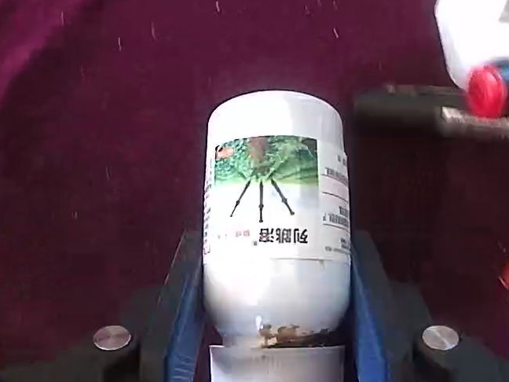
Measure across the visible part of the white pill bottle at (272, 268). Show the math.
Actual span: about 3.1 cm
Endpoints: (204, 268), (350, 268)
Span in pixels = 350 - 204 = 146 px
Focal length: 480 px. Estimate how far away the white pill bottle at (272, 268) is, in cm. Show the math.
Distance from the camera = focal length * actual span / span in pixels = 480 * 3.1 / 146 = 10.2 cm
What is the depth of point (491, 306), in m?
0.112
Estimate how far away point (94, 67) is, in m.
0.153
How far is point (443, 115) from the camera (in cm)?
12.9
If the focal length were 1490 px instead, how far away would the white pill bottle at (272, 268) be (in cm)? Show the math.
Distance from the camera = focal length * actual span / span in pixels = 1490 * 3.1 / 146 = 31.6 cm
